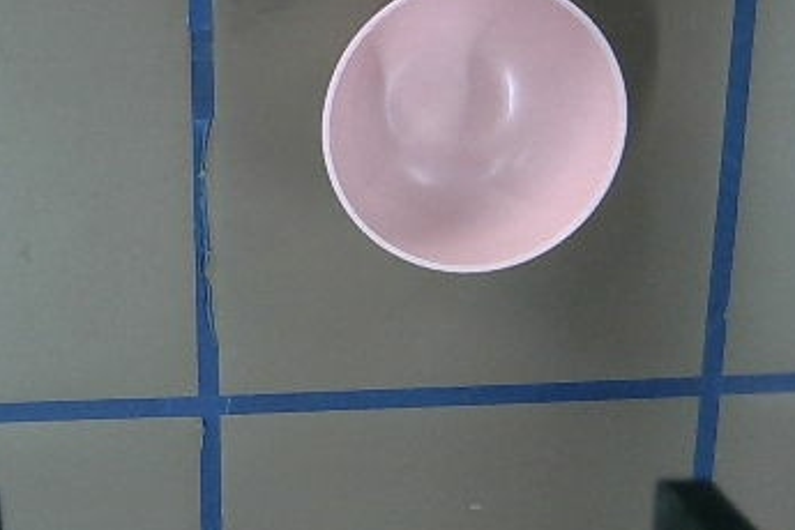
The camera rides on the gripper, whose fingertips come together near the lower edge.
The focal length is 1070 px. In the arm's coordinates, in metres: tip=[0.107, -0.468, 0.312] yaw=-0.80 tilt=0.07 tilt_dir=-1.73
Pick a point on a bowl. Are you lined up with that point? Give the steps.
Bowl: at (475, 104)
Where the gripper would land: (246, 146)
Gap right in the picture ≈ 0.099 m
Gap up in the picture ≈ 0.016 m
Picture right, in the arm's axes = (cos(yaw), sin(yaw)) = (cos(-0.80), sin(-0.80)) = (0.697, -0.717)
Picture up, in the arm's axes = (-sin(yaw), cos(yaw)) = (0.717, 0.697)
Move = gap right × picture right + gap up × picture up = 0.099 × (0.697, -0.717) + 0.016 × (0.717, 0.697) = (0.080, -0.060) m
New position = tip + move = (0.107, -0.468) + (0.080, -0.060) = (0.187, -0.528) m
Length of the move = √(0.080² + (-0.060)²) = 0.100 m
Lined up (within 0.02 m)? 0.100 ≥ 0.02, so no
